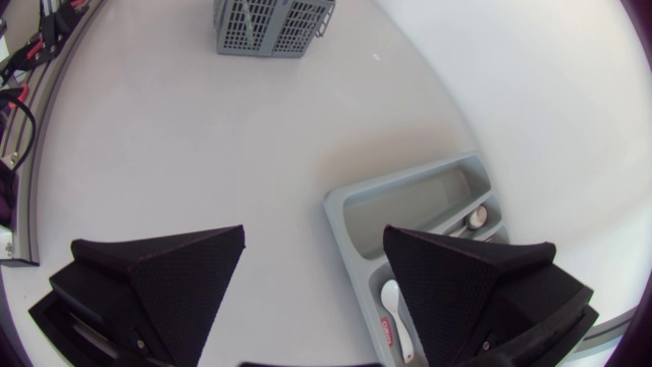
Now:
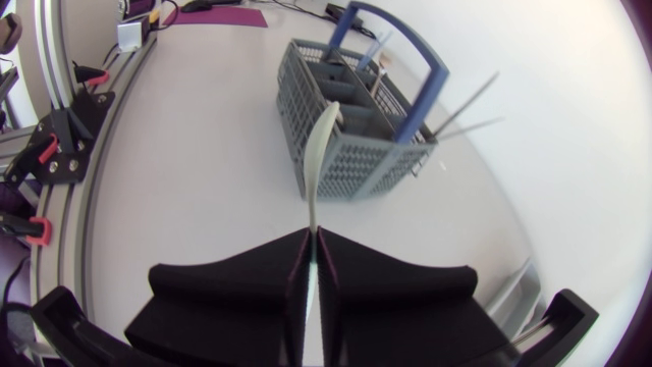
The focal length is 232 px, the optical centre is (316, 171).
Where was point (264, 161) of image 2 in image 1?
[193, 33]
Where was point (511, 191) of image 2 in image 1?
[462, 100]
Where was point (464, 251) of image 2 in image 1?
[388, 122]
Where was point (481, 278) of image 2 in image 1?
[411, 155]
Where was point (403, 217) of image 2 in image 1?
[315, 77]
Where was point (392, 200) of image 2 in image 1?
[306, 63]
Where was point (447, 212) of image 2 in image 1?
[371, 87]
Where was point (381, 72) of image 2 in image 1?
out of view
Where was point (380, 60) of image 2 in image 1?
out of view
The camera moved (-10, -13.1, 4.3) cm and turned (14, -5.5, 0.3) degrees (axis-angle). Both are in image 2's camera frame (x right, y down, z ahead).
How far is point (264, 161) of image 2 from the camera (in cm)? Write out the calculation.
Same point in image 1: (193, 33)
Lens distortion: too large to triangulate
Depth: about 30.6 cm
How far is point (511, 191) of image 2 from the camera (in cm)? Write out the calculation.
Same point in image 1: (462, 100)
Lens distortion: too large to triangulate
Depth: about 50.4 cm
